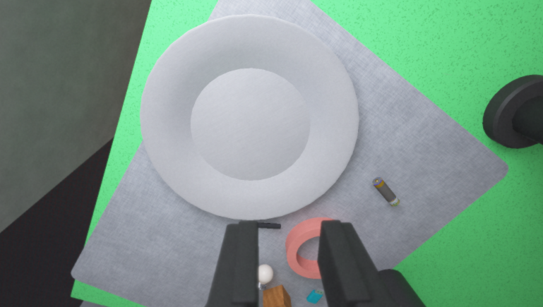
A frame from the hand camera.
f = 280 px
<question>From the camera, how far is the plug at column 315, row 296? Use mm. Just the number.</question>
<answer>487</answer>
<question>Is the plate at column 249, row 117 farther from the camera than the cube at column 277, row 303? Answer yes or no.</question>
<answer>No.</answer>
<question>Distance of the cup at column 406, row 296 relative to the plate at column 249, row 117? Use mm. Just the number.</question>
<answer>356</answer>
